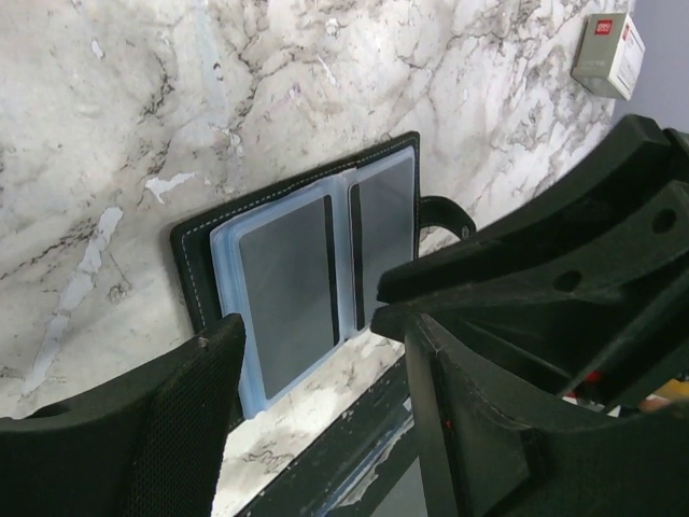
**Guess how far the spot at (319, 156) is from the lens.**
21.2 centimetres

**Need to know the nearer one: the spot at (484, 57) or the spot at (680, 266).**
the spot at (680, 266)

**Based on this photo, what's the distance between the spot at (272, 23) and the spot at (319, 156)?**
5.8 centimetres

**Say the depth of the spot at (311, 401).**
26.1 centimetres

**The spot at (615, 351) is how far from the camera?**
16.2 centimetres

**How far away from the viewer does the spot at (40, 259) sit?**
13.5 centimetres

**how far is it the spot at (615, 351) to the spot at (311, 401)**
15.8 centimetres

